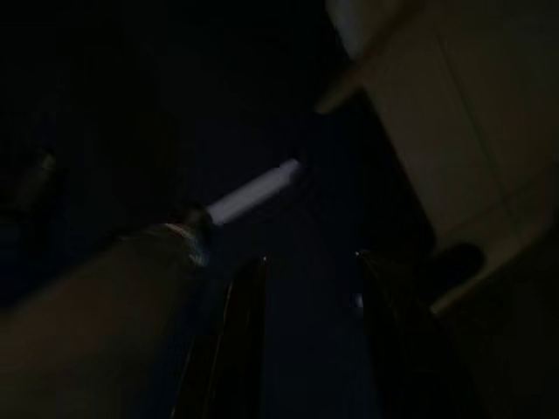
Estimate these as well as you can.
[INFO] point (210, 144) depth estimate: 494 mm
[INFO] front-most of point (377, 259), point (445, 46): point (377, 259)
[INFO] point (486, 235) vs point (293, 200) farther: point (486, 235)
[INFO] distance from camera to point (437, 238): 571 mm
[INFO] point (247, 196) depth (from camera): 499 mm
